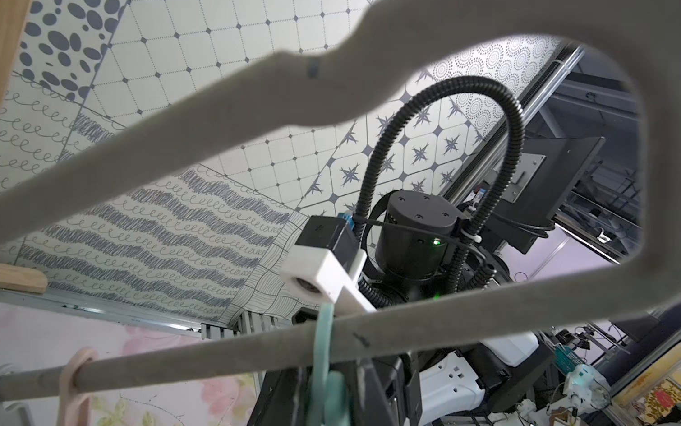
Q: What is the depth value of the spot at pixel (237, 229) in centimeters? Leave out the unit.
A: 56.7
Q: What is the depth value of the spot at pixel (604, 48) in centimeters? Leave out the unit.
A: 4.9
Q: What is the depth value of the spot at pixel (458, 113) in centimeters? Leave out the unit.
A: 63.4
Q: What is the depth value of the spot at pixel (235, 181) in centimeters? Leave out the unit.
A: 51.5
